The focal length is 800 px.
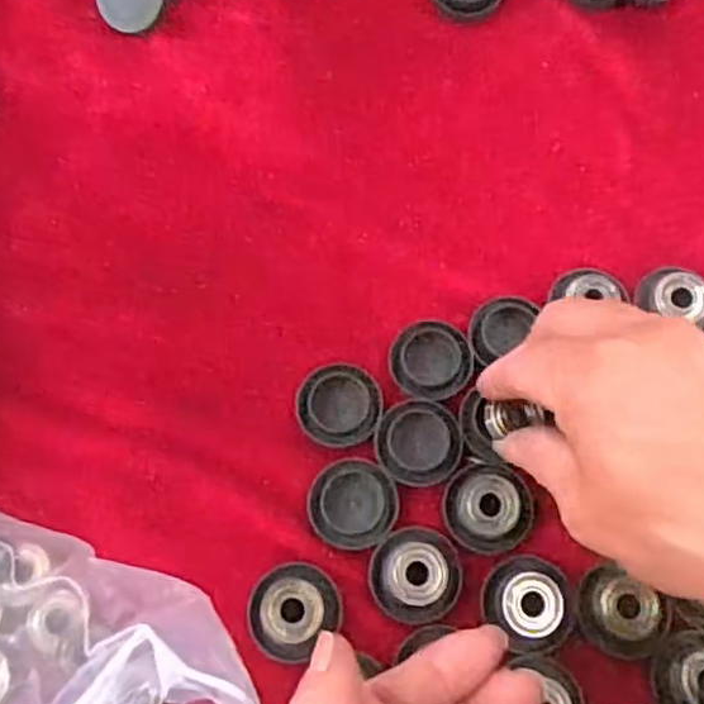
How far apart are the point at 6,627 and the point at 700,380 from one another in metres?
0.25

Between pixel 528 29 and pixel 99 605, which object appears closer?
pixel 99 605

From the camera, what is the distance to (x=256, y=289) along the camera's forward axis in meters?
0.35

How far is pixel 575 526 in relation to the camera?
24.0 cm

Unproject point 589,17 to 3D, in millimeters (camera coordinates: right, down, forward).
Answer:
(112, -158, 374)

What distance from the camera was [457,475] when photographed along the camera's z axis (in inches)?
11.94

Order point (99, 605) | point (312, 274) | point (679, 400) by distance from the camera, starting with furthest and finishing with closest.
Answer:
point (312, 274)
point (99, 605)
point (679, 400)

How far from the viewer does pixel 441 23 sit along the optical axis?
378 millimetres

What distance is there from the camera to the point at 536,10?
37.7 centimetres

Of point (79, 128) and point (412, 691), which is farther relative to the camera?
point (79, 128)

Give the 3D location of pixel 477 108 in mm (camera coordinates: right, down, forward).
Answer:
(58, -112, 366)

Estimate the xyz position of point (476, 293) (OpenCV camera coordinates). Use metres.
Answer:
(0.052, -0.025, 0.335)

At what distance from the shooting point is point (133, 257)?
351 millimetres

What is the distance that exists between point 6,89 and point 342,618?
0.28 metres

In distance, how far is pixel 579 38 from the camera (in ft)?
1.22

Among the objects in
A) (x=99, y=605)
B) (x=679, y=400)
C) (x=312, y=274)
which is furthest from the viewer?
(x=312, y=274)

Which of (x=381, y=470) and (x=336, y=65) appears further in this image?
(x=336, y=65)

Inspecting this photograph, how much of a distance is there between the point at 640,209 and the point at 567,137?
1.83 inches

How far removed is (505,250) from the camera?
342 millimetres

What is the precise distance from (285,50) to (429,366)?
172 millimetres

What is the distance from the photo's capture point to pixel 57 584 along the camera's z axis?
0.30 metres

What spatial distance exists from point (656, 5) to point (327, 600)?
310 mm

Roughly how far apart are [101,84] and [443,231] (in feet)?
0.57
